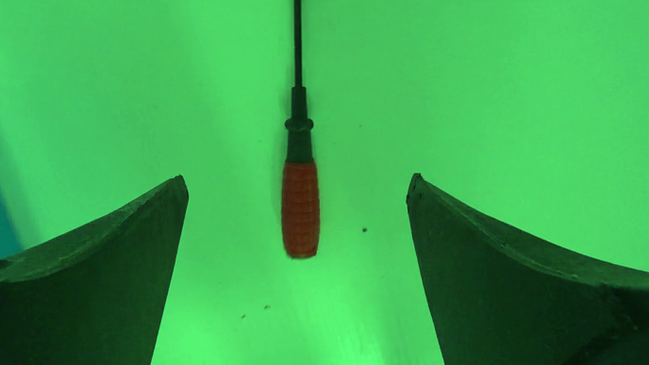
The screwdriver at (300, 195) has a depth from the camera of twenty-three centimetres.
